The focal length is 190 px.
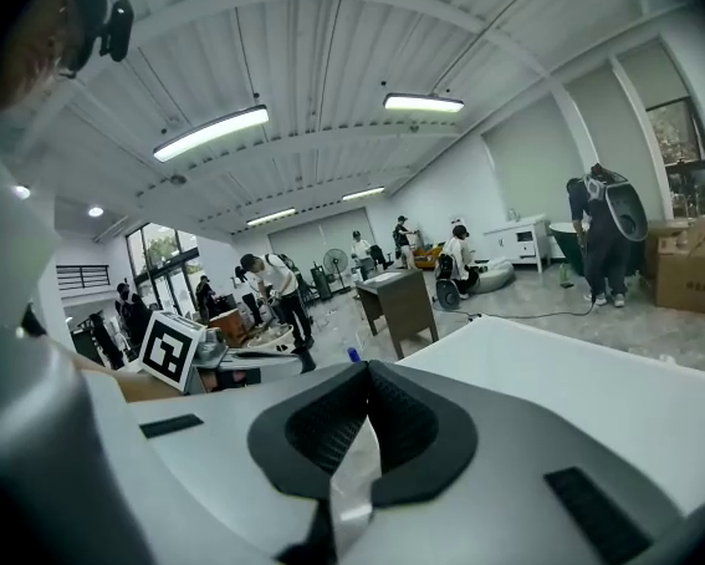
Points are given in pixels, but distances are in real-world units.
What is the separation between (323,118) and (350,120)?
0.384m

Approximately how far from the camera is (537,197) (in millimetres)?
1980

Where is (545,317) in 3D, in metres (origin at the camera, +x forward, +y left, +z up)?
(1.234, -1.788, -0.365)

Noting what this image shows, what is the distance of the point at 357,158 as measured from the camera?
325.3cm

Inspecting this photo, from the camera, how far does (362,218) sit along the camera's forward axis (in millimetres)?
4764

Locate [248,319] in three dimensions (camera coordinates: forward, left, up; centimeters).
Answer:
(483.4, 285.0, -100.9)

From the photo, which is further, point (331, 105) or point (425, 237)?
point (425, 237)

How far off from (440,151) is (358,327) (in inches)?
153.53

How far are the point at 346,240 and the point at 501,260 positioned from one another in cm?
353.4

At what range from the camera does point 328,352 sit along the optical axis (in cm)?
232.6

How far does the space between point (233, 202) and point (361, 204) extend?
3024 mm

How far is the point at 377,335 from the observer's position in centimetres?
231.0

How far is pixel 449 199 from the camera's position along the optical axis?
3.742m

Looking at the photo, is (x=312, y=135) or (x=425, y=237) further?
(x=425, y=237)

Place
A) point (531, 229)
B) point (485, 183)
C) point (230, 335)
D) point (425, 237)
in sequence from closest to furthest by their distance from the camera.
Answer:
point (531, 229) → point (485, 183) → point (230, 335) → point (425, 237)

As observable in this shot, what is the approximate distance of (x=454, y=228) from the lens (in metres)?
2.288

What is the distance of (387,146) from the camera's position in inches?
118.49

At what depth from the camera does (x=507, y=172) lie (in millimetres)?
2299

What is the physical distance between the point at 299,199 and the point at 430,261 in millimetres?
3539

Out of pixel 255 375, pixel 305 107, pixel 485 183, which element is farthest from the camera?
pixel 485 183

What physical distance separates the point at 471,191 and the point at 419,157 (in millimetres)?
1568

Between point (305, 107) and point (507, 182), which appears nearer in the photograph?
point (305, 107)

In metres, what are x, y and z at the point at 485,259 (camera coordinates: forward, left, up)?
(3.054, -2.529, 0.422)
